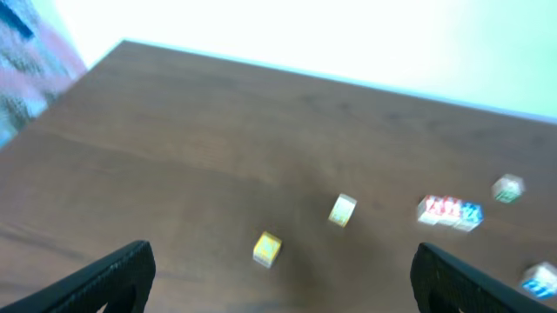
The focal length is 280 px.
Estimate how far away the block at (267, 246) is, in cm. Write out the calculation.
Physical size ≈ 4.2 cm
Edges: (259, 262), (274, 236)
Size in the image = √((274 − 259)² + (262 − 236)²) = 30 px
Depth = focal length × physical size ÷ size in the image = 280 × 4.2 ÷ 30 = 39.2 cm
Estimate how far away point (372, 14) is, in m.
0.605
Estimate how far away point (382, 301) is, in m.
0.401
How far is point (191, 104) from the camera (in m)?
0.616
